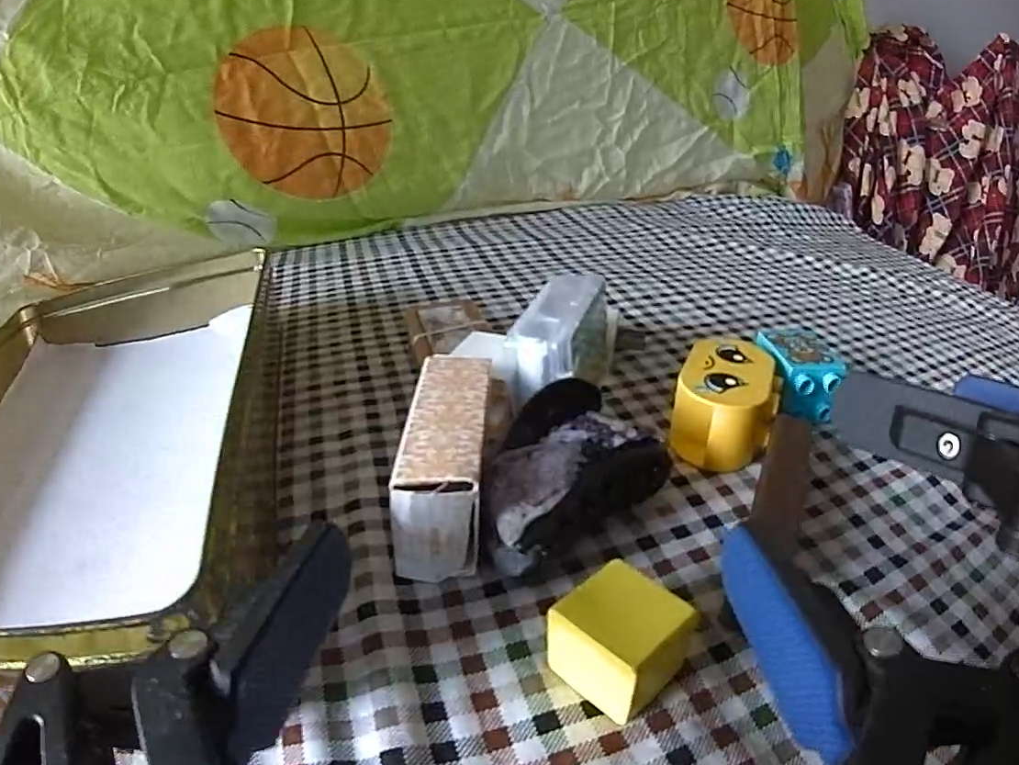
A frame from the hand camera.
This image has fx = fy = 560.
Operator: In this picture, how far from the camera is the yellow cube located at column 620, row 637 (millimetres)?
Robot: approx. 119 mm
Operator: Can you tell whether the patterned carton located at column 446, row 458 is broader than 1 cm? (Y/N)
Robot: Y
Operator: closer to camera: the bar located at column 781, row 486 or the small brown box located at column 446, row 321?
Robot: the bar
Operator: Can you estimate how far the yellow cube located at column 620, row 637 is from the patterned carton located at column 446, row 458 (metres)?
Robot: approx. 0.070 m
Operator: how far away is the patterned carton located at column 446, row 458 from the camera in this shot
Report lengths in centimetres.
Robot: approx. 15.8 cm
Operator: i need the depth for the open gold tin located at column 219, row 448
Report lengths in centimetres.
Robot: approx. 14.1 cm
